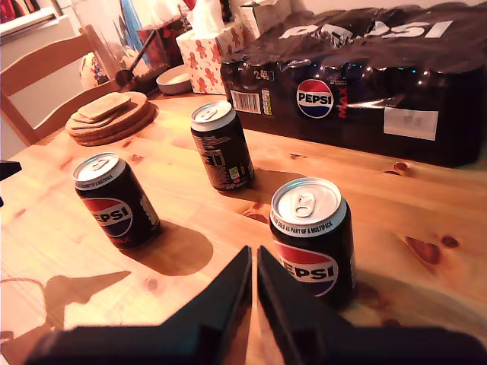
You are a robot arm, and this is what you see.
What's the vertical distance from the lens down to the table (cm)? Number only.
29.3
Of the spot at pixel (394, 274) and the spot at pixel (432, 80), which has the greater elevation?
spot at pixel (432, 80)
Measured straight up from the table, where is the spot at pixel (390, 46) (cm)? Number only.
11.9
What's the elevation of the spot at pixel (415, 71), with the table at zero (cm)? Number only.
11.5
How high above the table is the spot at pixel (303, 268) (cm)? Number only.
6.9
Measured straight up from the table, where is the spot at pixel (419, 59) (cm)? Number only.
11.9
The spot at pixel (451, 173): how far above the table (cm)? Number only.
0.0
